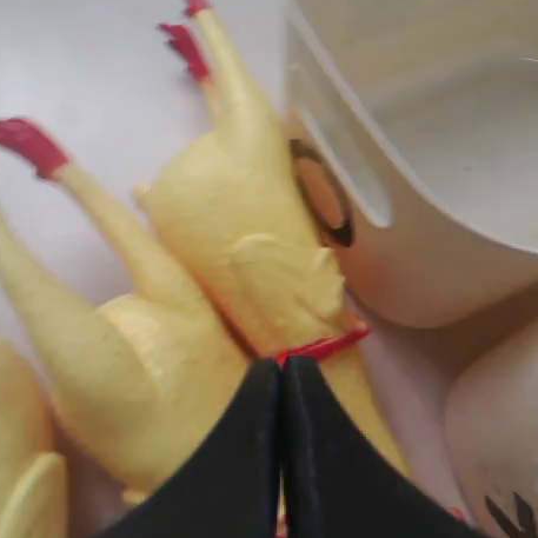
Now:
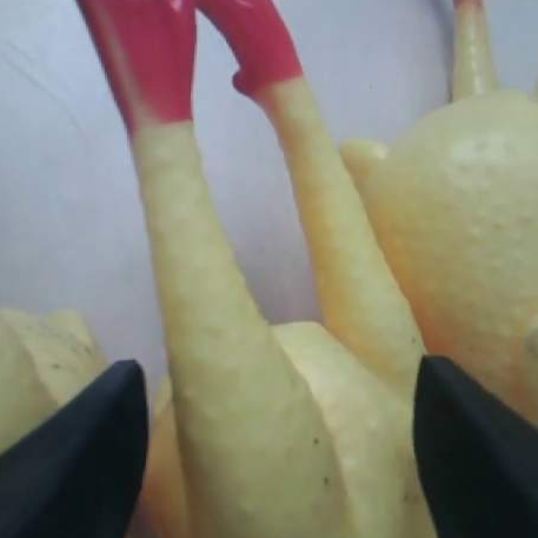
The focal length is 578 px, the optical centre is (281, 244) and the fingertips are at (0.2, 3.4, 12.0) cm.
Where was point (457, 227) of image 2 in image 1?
[184, 214]
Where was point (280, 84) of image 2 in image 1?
[56, 171]
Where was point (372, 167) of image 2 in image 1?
[145, 198]
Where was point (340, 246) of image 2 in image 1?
[125, 244]
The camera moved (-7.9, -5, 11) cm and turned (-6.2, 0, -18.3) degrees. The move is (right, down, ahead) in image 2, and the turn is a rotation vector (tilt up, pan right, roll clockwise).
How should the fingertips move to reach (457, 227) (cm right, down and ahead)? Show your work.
Same point in image 1: (184, 214)
Lens distortion: small
With the camera's turn undone = (184, 214) rotated by (6.2, 0, 18.3) degrees = (207, 122)
Parallax in x = 207 - 457 = -250 px
Pixels from centre = 207 - 281 = -74 px
Depth = (focal length × move right - pixels from centre × move ahead) / parallax = (578 × (-7.9) - (-74) × 11) / (-250) = (-4566.2 - (-814)) / (-250) = -3752.2 / (-250) = 15.0 cm
Right of the camera = (x - centre x) × depth / focal length = (457 - 281) × 15.0 / 578 = 4.6 cm
Down from the camera = (y - centre y) × depth / focal length = (227 - 244) × 15.0 / 578 = -0.4 cm
From the fingertips = (right, down, depth) - fingertips = (4.6, -0.4, 15.0) - (0.2, 3.4, 12.0) = (4.4, -3.8, 3.0) cm
Between the fingers? no
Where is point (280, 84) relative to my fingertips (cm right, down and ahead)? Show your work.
Same point in image 1: (56, 171)
Lens distortion: small
With the camera's turn undone = (56, 171) rotated by (6.2, 0, 18.3) degrees = (95, 38)
Parallax in x = 95 - 280 = -185 px
Pixels from centre = 95 - 281 = -186 px
Depth = (focal length × move right - pixels from centre × move ahead) / parallax = (578 × (-7.9) - (-186) × 11) / (-185) = (-4566.2 - (-2046)) / (-185) = -2520.2 / (-185) = 13.6 cm
Right of the camera = (x - centre x) × depth / focal length = (280 - 281) × 13.6 / 578 = 0.0 cm
Down from the camera = (y - centre y) × depth / focal length = (84 - 244) × 13.6 / 578 = -3.8 cm
From the fingertips = (right, down, depth) - fingertips = (0.0, -3.8, 13.6) - (0.2, 3.4, 12.0) = (-0.2, -7.2, 1.6) cm
Between the fingers? no
